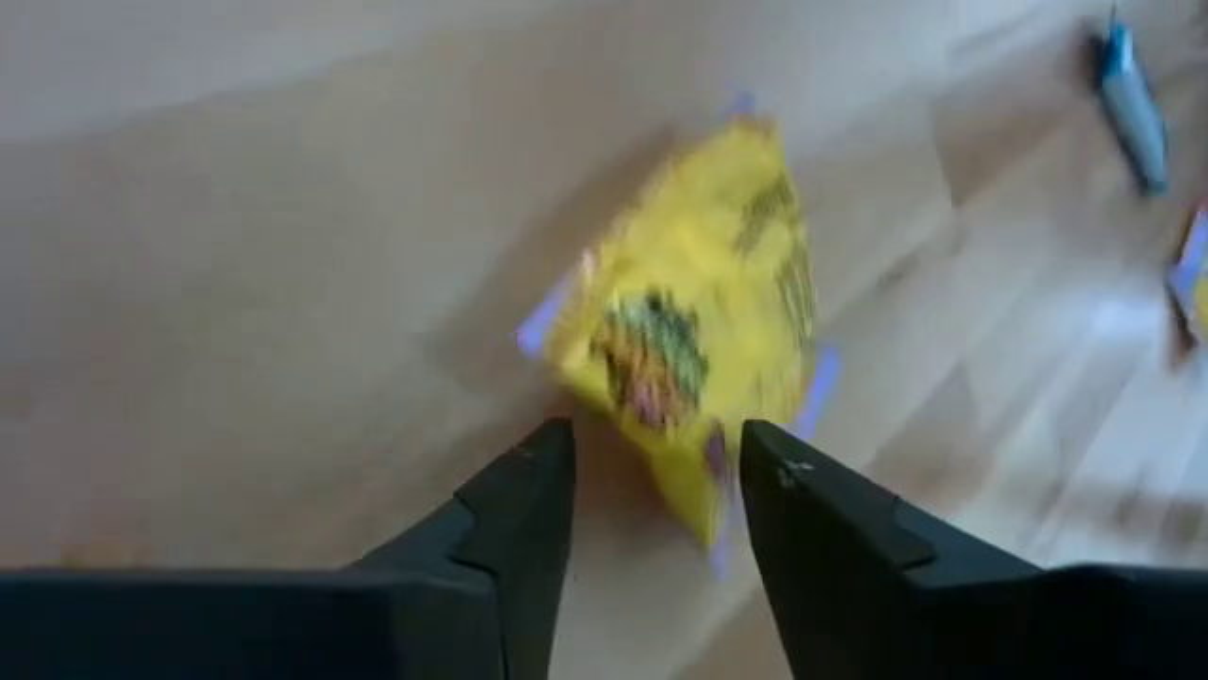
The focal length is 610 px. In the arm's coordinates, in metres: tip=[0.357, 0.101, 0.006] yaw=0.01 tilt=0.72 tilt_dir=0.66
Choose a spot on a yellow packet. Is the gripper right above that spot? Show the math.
Yellow packet: pixel (699, 312)
Going straight down, the gripper lands at: (664, 452)
Error right in the image ≈ 0.003 m
Error up in the image ≈ 0.025 m
Image right, in the arm's axes = (cos(yaw), sin(yaw)) = (cos(0.01), sin(0.01)) = (1.000, 0.010)
Image up, in the arm's axes = (-sin(yaw), cos(yaw)) = (-0.010, 1.000)
Move = error right × image right + error up × image up = 0.003 × (1.000, 0.010) + 0.025 × (-0.010, 1.000) = (0.003, 0.025) m
Goal = tip + move = (0.357, 0.101) + (0.003, 0.025) = (0.360, 0.126) m
Distance to move = √(0.003² + 0.025²) = 0.025 m
Lined up (within 0.02 m)? 0.025 ≥ 0.02, so no
